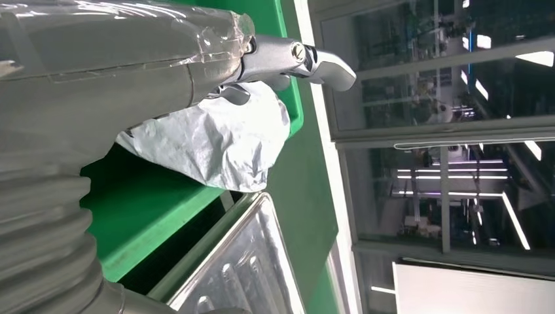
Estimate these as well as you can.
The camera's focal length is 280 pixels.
The distance from the camera to the crumpled parcel at <218, 140> is 208 mm.
From the viewpoint of this photo, point <224, 149> is 208 mm away.
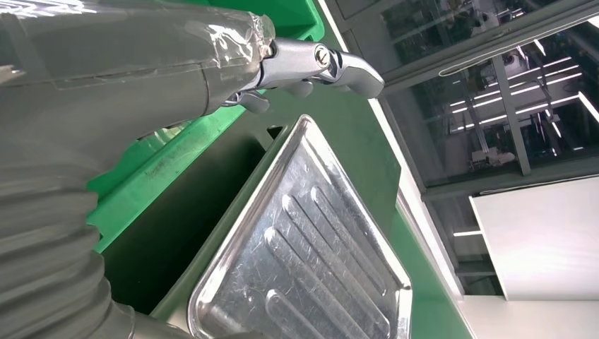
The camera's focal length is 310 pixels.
The distance from the camera to point <188, 313> is 175 mm.
